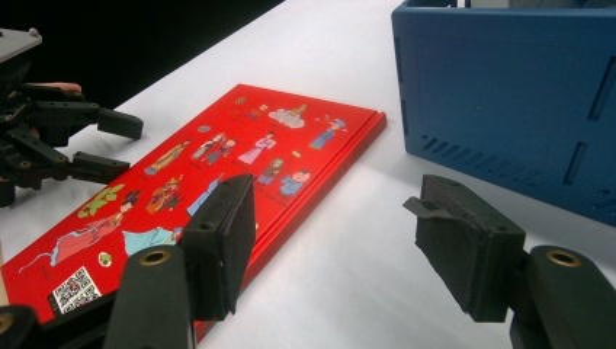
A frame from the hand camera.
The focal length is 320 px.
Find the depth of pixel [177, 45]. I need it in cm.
104.4 centimetres

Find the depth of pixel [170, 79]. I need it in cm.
42.9 centimetres

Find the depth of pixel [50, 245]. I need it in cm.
22.7 centimetres

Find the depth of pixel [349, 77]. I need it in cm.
29.2 centimetres

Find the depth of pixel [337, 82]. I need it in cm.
29.3 centimetres

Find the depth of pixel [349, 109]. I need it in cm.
23.5 centimetres

